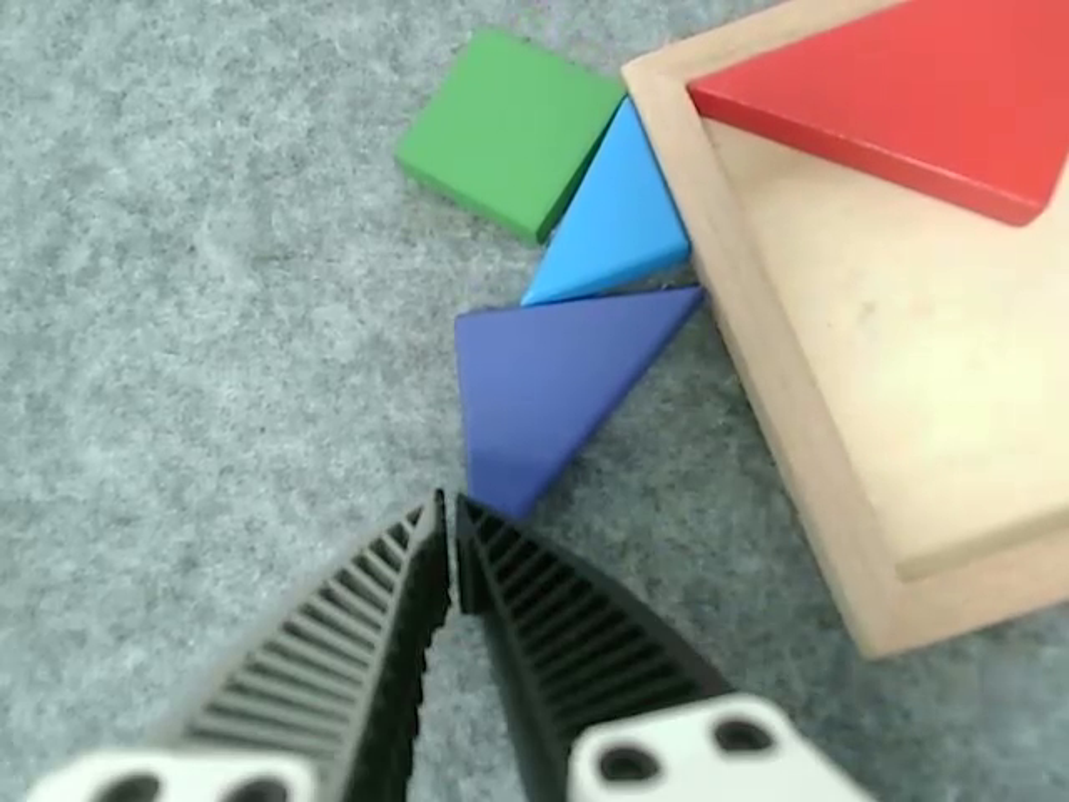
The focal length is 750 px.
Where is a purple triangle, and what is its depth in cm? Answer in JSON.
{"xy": [547, 371], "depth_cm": 13.9}
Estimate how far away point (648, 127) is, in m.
0.147
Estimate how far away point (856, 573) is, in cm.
12.4
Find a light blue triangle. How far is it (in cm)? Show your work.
Position in the image: (622, 233)
Edges: (573, 201), (686, 258)
Span in the image = √((686 - 573)² + (258 - 201)²) = 127 px
Real span ≈ 2.4 cm
Distance from the camera = focal length × real span / span in the image = 750 × 2.4 / 127 = 14.2 cm
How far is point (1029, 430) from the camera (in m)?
0.132
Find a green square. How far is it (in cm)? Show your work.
Position in the image: (506, 137)
Edges: (466, 206), (547, 52)
Span in the image = √((547 - 466)² + (206 - 52)²) = 174 px
Real span ≈ 3.6 cm
Distance from the camera = focal length × real span / span in the image = 750 × 3.6 / 174 = 15.5 cm
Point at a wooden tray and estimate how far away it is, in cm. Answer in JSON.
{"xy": [892, 321], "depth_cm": 13.9}
